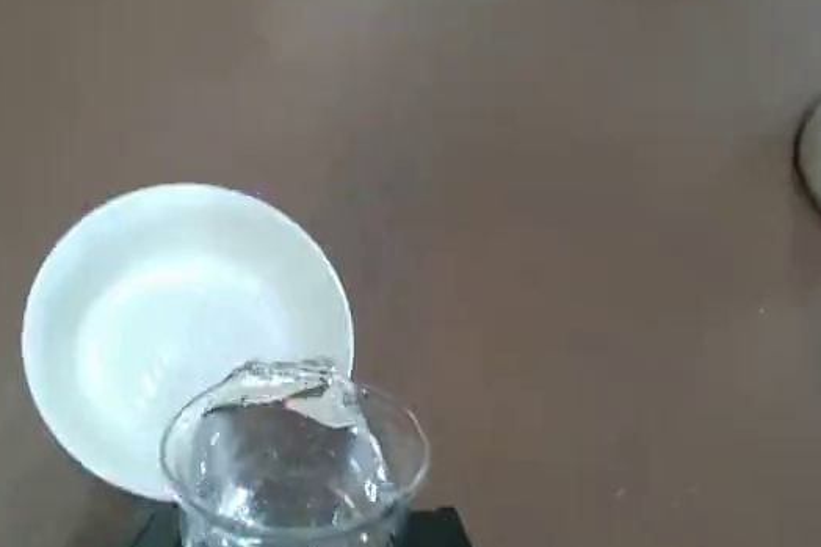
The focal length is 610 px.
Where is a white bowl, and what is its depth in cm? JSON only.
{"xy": [177, 284], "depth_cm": 24.9}
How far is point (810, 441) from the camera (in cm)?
36.3
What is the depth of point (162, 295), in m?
0.247
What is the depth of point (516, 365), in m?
0.313
